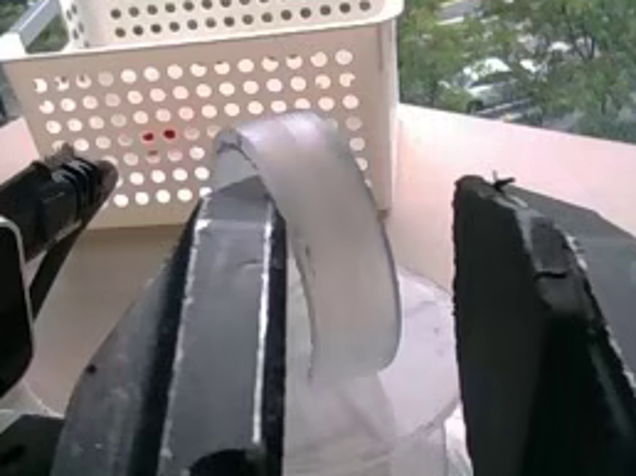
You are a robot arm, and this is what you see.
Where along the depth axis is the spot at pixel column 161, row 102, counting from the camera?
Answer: 56.0 cm
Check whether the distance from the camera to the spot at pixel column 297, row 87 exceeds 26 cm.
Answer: yes
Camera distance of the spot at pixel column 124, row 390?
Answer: 6.6 cm
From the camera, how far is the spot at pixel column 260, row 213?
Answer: 8.6 cm
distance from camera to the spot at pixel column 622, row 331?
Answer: 7.1 cm
